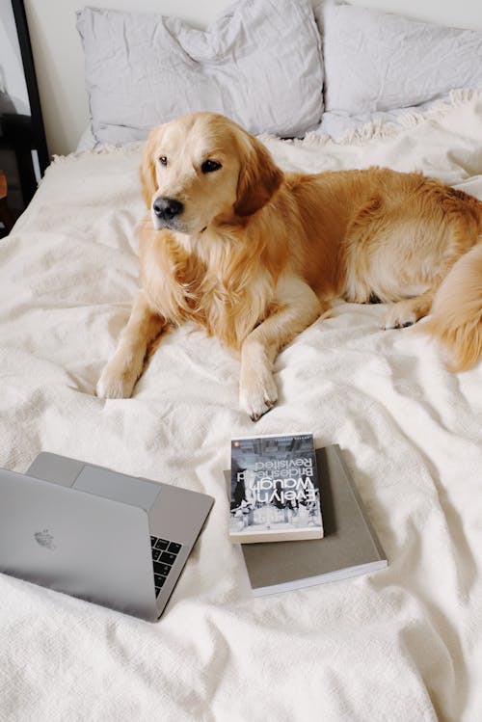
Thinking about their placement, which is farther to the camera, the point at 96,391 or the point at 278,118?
the point at 278,118

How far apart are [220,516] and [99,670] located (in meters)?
0.34

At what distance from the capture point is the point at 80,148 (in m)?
2.60

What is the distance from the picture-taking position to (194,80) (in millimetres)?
2408

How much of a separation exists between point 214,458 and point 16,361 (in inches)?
21.7

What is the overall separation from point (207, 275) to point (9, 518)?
3.06 feet

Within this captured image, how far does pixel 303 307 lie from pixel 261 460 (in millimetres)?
622

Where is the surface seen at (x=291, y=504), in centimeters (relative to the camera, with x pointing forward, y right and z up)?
(116, 9, -25)

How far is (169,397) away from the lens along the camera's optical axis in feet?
4.76

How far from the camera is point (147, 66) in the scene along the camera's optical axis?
241 cm

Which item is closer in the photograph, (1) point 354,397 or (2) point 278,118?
(1) point 354,397

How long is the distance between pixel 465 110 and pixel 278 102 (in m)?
0.65

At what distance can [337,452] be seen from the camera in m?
1.26

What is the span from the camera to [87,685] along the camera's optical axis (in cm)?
90

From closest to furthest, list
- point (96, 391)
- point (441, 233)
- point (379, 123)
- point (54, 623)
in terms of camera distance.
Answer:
1. point (54, 623)
2. point (96, 391)
3. point (441, 233)
4. point (379, 123)

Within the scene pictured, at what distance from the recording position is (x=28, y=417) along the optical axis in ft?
4.51

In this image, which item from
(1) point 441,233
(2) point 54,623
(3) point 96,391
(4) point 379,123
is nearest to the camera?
(2) point 54,623

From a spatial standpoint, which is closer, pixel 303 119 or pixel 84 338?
pixel 84 338

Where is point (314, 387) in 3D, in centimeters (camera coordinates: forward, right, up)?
(141, 16, -6)

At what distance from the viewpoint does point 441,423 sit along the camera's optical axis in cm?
132

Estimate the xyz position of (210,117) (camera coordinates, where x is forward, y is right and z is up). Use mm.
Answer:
(1564, -71, 574)

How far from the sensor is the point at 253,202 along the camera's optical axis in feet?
5.39

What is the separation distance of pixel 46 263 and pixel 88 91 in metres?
1.14
